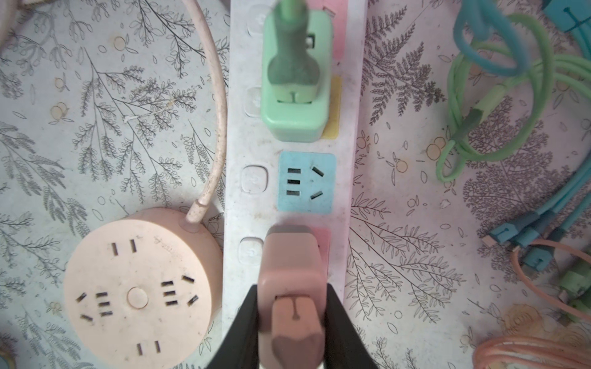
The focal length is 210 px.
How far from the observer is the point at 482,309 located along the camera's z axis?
15.9cm

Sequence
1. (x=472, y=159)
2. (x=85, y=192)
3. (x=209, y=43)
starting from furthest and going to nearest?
(x=85, y=192) → (x=472, y=159) → (x=209, y=43)

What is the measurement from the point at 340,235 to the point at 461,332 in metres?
0.134

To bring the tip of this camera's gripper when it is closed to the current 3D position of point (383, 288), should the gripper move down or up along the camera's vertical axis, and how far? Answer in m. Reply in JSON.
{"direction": "down", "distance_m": 0.028}

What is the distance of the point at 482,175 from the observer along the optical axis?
0.493 feet

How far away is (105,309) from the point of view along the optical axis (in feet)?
0.450

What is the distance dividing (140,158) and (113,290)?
0.283ft

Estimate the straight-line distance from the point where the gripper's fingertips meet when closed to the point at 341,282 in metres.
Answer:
0.048

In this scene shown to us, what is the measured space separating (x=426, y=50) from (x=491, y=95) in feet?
0.162

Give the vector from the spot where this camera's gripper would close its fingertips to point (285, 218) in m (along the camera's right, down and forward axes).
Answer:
(-0.003, -0.028, 0.033)

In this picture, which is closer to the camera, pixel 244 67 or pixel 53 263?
pixel 244 67

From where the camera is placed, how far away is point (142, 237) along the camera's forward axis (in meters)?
0.132

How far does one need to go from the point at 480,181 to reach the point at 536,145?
0.146ft

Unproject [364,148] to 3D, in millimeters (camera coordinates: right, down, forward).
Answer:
(53, -21, 151)

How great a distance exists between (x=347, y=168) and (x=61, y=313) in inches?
10.00

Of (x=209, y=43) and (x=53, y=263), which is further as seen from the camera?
(x=53, y=263)

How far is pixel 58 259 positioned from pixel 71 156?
0.259 feet

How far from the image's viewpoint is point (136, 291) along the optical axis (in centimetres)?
13.6

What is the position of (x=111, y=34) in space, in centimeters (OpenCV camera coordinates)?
(-13.1, -9.9, 15.0)

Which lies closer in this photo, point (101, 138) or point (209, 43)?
point (209, 43)

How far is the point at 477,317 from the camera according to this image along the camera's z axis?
15.9 centimetres

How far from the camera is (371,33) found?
0.473ft

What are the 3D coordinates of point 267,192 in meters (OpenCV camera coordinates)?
(-0.015, 0.007, 0.126)

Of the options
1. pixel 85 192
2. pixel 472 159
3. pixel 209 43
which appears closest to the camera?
pixel 209 43

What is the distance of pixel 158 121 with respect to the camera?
0.506 ft

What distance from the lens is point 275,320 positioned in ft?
0.214

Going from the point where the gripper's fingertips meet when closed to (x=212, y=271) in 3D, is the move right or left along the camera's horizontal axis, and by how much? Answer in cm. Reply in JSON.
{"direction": "left", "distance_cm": 5.2}
